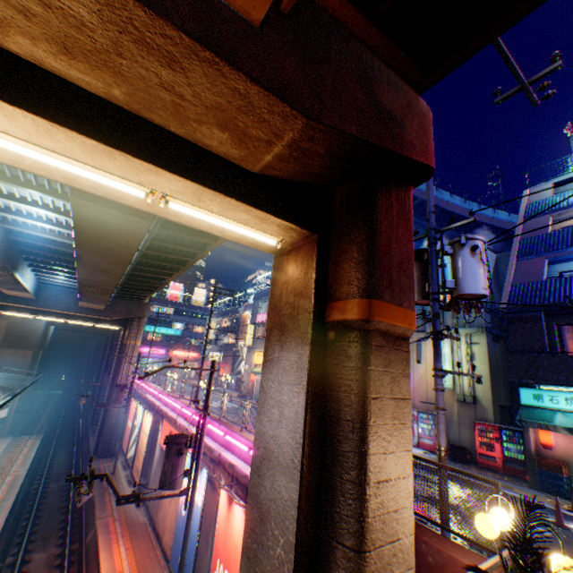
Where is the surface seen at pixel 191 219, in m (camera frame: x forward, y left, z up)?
(5.34, 1.78, 1.24)

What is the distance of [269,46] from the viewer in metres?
3.49

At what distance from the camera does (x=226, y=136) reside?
411 centimetres

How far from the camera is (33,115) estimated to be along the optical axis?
128 inches

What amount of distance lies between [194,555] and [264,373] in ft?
33.3

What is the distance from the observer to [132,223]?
9125mm

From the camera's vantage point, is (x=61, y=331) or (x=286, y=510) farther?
(x=61, y=331)

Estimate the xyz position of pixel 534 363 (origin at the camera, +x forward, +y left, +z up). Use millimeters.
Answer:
(12039, -10440, -3254)

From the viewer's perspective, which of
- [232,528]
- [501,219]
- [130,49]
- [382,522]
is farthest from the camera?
[501,219]

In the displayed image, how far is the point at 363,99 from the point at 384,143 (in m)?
0.74

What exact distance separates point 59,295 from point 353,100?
32.5 metres

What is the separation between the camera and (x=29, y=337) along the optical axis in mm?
33219

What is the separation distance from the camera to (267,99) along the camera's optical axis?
347cm

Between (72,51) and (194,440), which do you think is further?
(194,440)

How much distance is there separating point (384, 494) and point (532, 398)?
12.7 metres

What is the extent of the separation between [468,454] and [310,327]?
15.9m

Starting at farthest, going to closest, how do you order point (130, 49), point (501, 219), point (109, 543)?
point (501, 219) > point (109, 543) > point (130, 49)

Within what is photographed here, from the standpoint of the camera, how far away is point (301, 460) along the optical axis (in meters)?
4.43

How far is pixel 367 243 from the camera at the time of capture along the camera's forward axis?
4945 mm

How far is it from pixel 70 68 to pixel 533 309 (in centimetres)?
1665

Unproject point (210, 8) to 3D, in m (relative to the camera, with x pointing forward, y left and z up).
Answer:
(3.08, 0.81, 2.99)

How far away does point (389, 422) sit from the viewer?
4.56 meters
